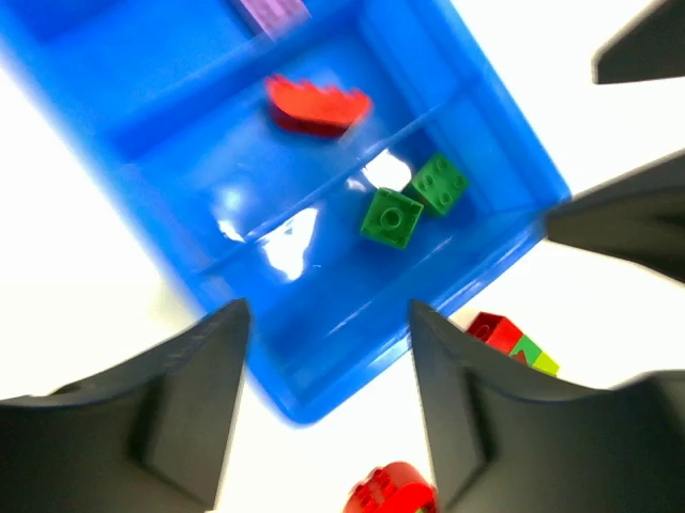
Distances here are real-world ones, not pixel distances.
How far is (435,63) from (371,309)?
0.16 m

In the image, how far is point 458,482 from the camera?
8.8 cm

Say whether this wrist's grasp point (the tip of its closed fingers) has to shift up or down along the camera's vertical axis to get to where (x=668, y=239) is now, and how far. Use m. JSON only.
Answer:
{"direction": "up", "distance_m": 0.023}

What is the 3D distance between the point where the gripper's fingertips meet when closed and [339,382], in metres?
0.07

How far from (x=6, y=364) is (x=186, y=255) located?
0.15 meters

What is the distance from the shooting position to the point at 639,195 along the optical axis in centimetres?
10.3

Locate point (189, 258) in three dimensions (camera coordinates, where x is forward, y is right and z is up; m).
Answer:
(0.194, -0.072, -0.001)

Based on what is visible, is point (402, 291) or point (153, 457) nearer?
point (153, 457)

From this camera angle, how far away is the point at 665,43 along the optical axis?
0.474ft

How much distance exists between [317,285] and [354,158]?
91mm

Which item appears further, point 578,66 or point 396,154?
point 578,66

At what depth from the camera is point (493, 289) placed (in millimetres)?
317

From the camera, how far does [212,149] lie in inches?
10.65

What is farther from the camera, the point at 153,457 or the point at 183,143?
the point at 183,143

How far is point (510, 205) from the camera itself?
274mm

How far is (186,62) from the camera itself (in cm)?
26.9

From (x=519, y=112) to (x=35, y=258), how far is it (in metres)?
0.30

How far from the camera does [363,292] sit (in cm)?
29.0

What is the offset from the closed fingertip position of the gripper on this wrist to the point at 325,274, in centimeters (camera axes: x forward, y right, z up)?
(13.6, -0.7, 0.7)

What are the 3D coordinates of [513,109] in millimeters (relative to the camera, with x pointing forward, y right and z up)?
(228, 91, 81)

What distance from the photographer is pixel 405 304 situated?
0.785 feet

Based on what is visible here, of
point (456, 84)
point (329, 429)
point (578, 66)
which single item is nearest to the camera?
point (456, 84)

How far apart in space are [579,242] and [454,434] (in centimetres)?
7.8

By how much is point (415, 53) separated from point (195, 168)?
156 millimetres

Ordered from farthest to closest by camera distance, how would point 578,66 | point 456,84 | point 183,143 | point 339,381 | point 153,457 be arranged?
1. point 578,66
2. point 183,143
3. point 456,84
4. point 339,381
5. point 153,457

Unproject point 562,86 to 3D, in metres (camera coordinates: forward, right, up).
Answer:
(0.333, 0.173, 0.137)

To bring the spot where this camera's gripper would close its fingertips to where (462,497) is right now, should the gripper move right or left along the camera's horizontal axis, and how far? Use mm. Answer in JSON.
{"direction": "right", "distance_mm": 31}
